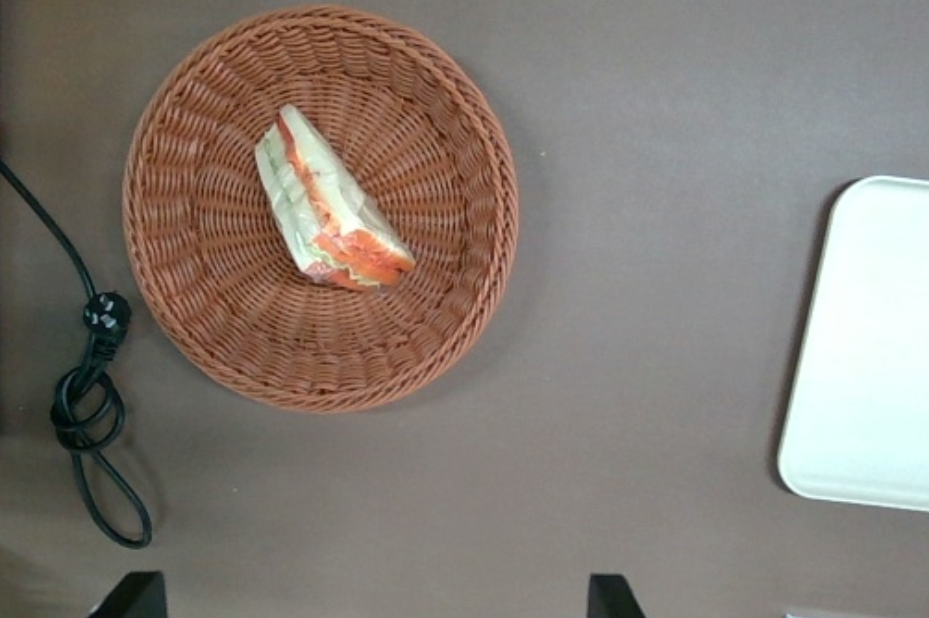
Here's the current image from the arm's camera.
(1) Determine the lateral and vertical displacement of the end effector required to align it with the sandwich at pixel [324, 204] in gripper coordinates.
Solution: left by 0.058 metres, up by 0.098 metres
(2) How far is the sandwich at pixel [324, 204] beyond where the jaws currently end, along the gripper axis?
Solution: 0.321 metres
